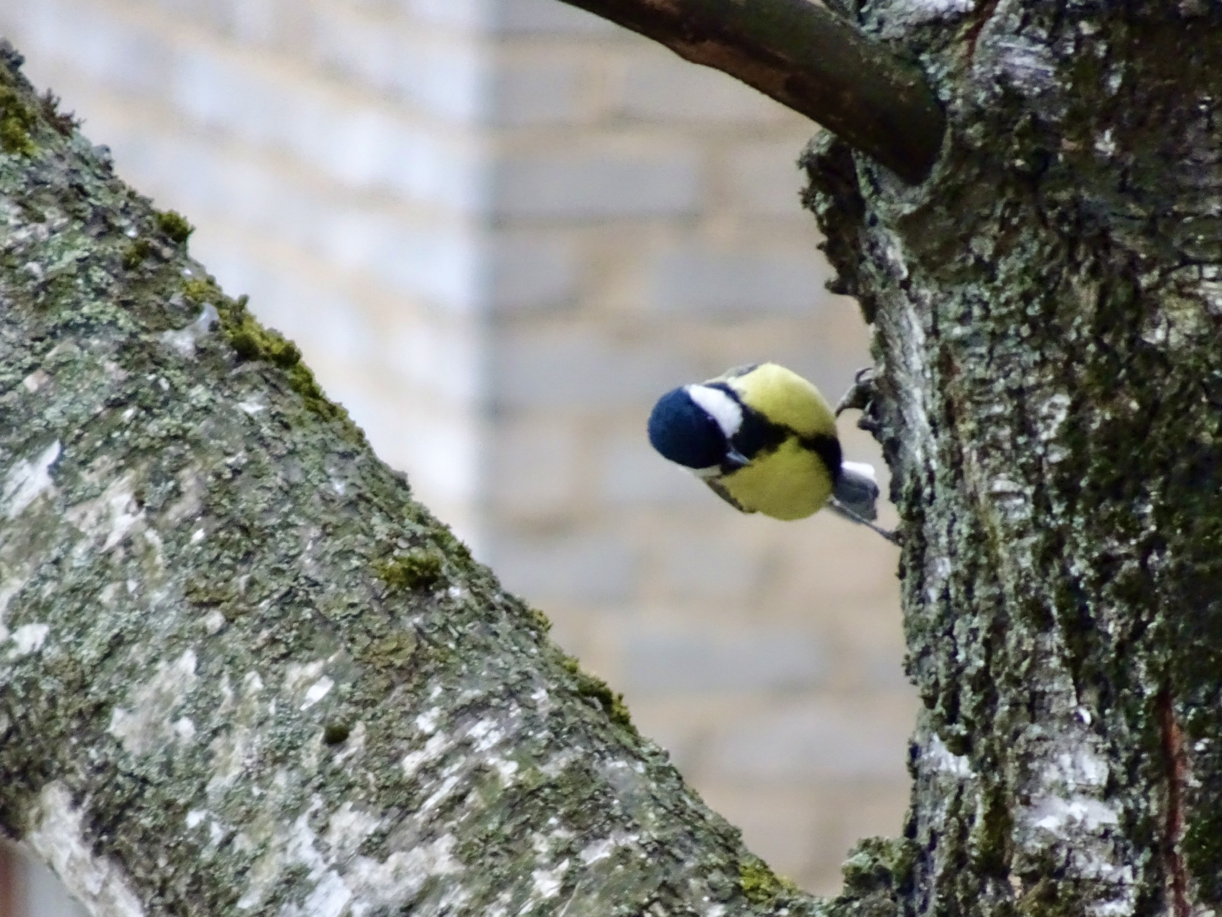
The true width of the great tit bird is 0.06 m.
